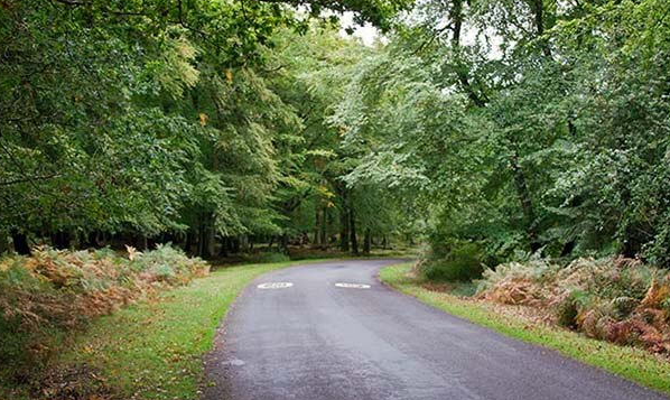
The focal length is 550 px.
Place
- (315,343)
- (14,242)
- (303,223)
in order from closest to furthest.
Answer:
(315,343)
(14,242)
(303,223)

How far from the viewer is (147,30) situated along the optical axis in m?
7.04

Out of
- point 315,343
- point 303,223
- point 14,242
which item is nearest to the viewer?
point 315,343

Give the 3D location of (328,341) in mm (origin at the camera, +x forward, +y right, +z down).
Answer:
(9312, -103, 2376)

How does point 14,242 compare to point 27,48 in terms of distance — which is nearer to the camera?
point 27,48

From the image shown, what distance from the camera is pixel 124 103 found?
8242mm

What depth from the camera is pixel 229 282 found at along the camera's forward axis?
60.4 ft

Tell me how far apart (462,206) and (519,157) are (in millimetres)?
2611

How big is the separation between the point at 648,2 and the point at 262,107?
20940mm

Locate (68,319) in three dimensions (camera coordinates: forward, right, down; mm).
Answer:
(9577, -4599, 2071)

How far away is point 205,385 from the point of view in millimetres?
6868

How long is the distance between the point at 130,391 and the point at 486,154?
12.5 metres

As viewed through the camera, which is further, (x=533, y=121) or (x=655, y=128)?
(x=533, y=121)

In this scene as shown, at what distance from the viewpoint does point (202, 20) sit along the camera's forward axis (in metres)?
6.74

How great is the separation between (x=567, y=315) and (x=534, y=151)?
650 centimetres

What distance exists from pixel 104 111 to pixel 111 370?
11.4ft

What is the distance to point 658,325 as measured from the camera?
9.32m

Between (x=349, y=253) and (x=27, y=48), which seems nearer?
(x=27, y=48)

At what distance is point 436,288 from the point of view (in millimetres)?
17811

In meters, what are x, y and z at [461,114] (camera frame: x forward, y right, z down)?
(16.63, 3.81, -2.57)

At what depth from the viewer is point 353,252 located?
39.1 m

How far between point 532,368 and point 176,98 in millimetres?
17908

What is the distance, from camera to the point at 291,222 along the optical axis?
3703 centimetres
